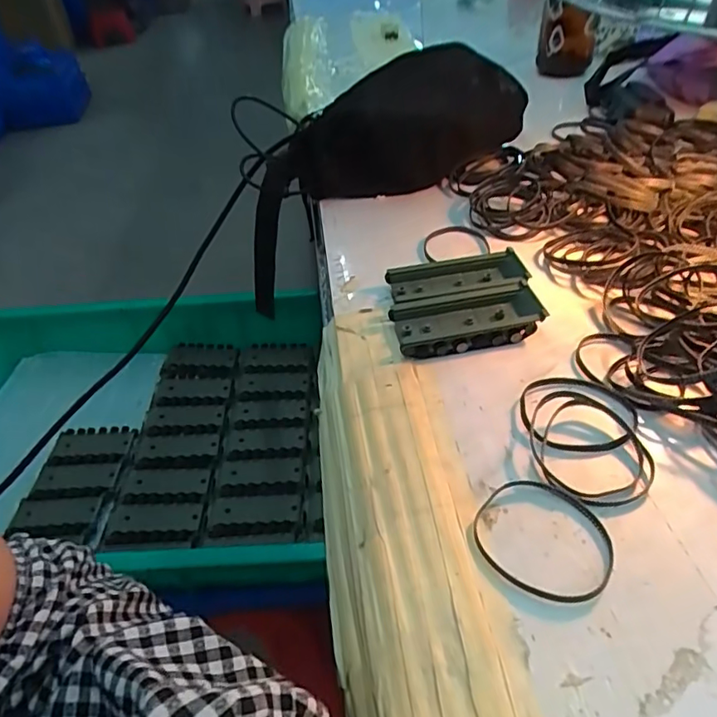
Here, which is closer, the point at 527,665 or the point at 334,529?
the point at 527,665

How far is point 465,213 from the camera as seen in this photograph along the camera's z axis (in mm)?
511

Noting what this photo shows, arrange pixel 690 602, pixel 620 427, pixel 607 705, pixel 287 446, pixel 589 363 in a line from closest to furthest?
pixel 607 705 < pixel 690 602 < pixel 620 427 < pixel 589 363 < pixel 287 446

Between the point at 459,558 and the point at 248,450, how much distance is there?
38.3cm

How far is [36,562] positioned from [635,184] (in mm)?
494

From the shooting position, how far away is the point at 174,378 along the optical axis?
0.693 meters

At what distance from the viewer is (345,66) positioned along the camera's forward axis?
875 millimetres

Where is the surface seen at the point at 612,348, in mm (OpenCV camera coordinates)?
(166, -6, 365)

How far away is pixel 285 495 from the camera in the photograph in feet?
1.836

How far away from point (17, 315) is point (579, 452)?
2.297 feet

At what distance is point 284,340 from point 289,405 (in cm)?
10.2

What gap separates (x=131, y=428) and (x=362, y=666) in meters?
0.485

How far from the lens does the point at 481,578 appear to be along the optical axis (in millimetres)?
256

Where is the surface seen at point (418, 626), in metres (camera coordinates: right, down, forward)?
(0.026, 0.115, 0.238)

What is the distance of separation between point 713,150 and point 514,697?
0.533 m

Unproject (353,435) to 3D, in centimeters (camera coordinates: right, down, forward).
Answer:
(-0.3, 4.5, 32.5)

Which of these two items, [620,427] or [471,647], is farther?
[620,427]

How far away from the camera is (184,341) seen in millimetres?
735

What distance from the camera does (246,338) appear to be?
28.47 inches

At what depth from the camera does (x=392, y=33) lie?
952mm

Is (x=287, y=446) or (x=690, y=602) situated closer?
(x=690, y=602)

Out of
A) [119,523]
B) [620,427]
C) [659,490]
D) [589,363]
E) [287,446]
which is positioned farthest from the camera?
[287,446]

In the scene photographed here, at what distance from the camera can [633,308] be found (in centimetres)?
37.9
